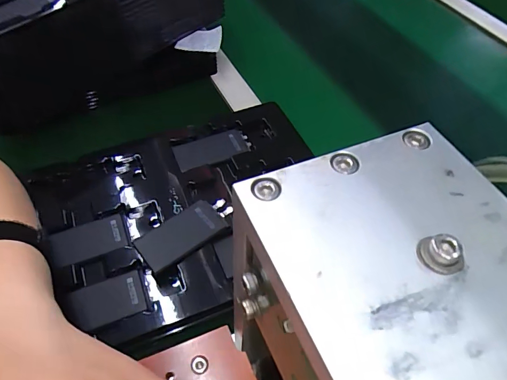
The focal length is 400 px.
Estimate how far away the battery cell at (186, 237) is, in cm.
38.6
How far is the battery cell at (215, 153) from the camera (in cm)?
46.6
